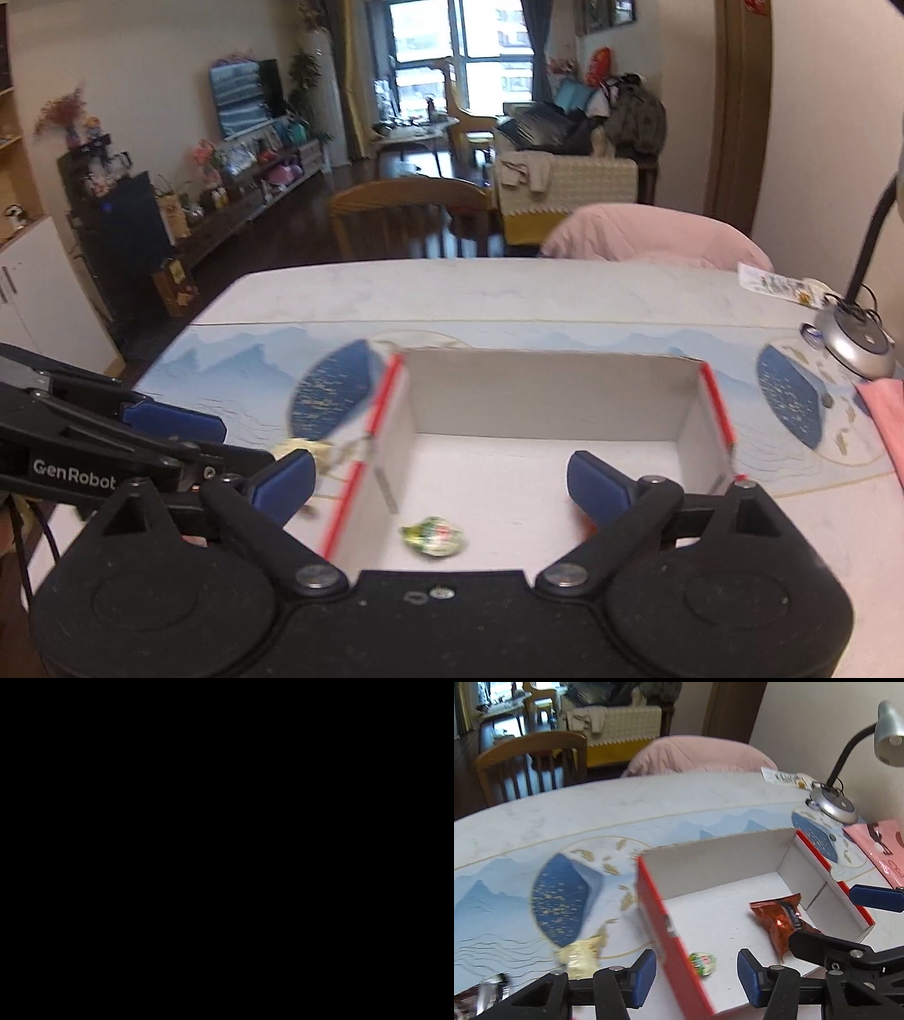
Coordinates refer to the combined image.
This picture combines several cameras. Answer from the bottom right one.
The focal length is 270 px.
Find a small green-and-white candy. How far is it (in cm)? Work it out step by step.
Position in the image: (702, 963)
Edges: (702, 952), (702, 977)
Span in pixels = 977 - 952 = 25 px
Physical span: about 3.3 cm
Depth = focal length * physical span / span in pixels = 270 * 3.3 / 25 = 35.6 cm
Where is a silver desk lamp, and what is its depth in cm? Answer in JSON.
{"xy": [894, 734], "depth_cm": 39.1}
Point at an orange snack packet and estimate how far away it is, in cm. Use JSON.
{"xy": [779, 921], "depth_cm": 37.2}
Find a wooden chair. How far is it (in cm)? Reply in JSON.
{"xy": [532, 760], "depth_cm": 205.4}
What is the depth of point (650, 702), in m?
1.664
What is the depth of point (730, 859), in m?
0.413
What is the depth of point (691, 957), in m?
0.347
